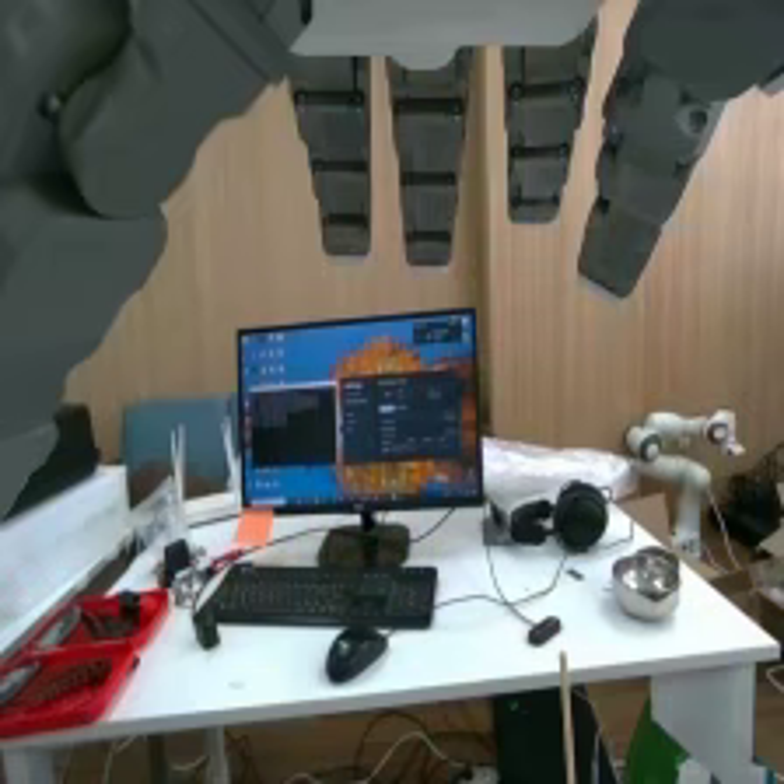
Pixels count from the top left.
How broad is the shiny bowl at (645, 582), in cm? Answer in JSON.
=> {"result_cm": 11.4}
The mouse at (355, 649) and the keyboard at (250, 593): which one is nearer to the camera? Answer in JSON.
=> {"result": "mouse"}
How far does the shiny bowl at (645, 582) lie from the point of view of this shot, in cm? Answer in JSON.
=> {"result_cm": 80.7}
